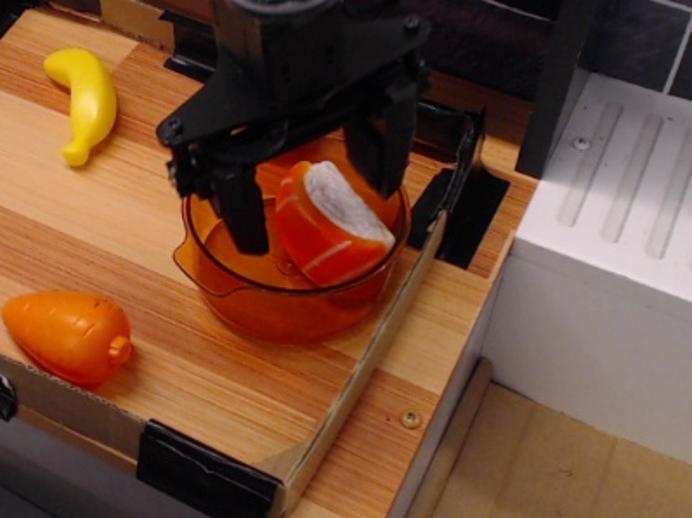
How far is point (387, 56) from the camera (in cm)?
35.9
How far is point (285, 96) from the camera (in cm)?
34.5
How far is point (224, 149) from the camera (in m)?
0.36
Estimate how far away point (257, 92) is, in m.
0.35
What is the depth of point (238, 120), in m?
0.35
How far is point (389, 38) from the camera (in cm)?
36.4
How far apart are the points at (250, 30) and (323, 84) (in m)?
0.03
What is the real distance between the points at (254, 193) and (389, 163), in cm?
5.8
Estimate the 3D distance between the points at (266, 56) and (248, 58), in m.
0.02
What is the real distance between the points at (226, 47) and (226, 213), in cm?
5.8
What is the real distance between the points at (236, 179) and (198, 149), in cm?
1.6
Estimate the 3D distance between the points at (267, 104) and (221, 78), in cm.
2.2
